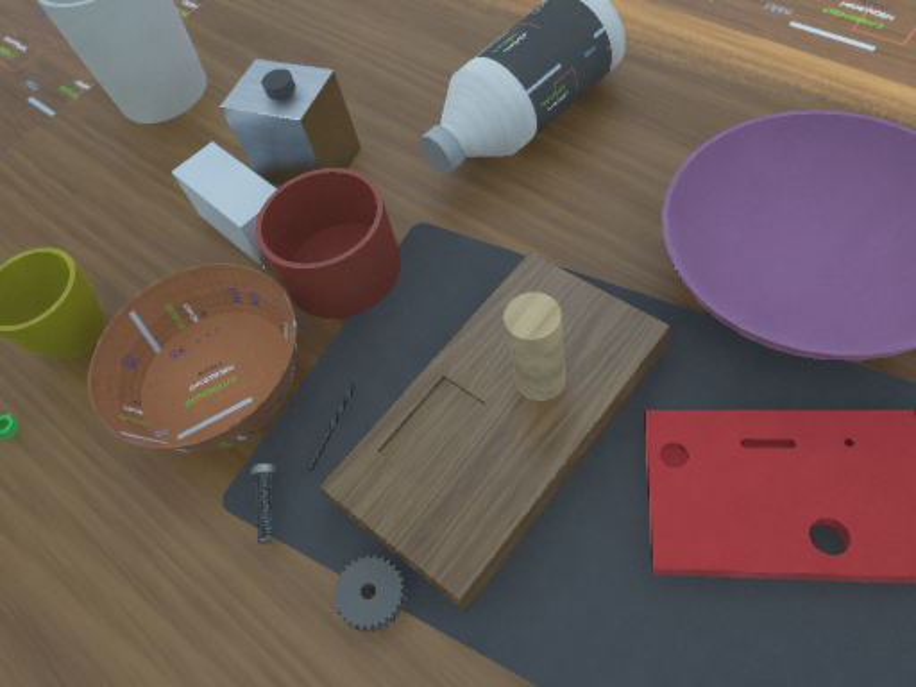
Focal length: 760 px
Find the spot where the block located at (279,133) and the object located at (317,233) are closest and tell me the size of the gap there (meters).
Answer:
0.031 m
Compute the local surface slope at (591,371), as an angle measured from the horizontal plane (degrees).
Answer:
0°
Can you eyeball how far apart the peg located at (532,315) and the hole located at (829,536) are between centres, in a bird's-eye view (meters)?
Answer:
0.159 m
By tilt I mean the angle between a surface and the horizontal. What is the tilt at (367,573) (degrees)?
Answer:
1°
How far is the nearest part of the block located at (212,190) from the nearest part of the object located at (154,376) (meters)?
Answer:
0.025 m
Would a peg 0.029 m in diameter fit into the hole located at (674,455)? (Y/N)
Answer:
N
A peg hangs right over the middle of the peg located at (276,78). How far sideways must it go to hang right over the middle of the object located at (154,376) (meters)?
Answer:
0.186 m
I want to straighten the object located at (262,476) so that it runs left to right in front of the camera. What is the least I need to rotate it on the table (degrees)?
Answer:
81°
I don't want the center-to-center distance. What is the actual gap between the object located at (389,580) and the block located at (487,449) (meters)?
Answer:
0.005 m
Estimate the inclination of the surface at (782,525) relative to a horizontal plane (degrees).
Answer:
0°
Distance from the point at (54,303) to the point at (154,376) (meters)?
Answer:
0.102 m
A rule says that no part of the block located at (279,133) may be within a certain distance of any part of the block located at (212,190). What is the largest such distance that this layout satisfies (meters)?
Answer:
0.014 m
